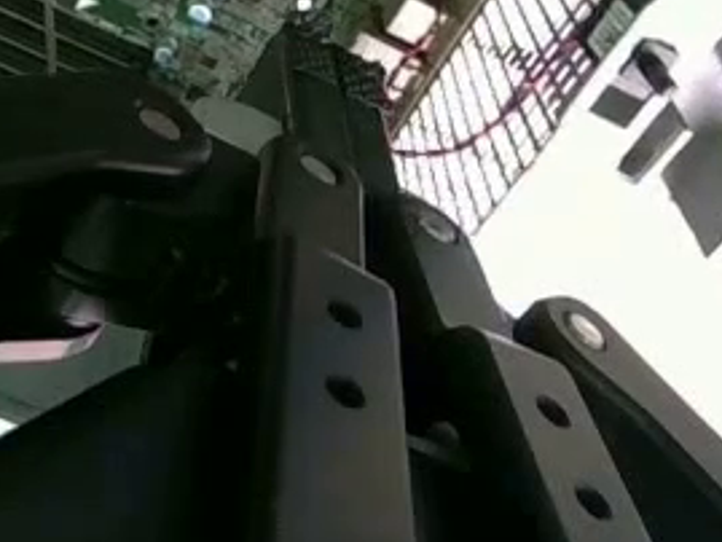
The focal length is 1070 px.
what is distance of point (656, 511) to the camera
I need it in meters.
about 0.108 m

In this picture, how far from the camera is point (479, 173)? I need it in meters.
about 0.254 m

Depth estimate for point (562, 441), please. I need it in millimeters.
about 93 mm

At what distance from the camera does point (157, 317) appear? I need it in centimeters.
about 11.1 cm

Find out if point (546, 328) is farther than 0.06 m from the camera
yes

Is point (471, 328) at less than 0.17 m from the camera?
yes

